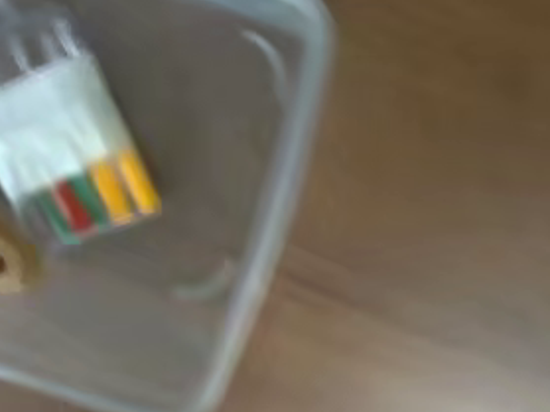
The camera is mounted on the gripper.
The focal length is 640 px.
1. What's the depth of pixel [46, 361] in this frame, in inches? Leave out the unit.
15.1
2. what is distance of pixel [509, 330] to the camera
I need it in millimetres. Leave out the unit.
341
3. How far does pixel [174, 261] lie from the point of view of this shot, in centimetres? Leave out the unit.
36.2
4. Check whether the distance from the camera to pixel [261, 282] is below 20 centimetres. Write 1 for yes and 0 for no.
0
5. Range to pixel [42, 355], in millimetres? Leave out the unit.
383
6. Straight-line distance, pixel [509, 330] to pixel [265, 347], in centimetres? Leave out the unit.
13.7
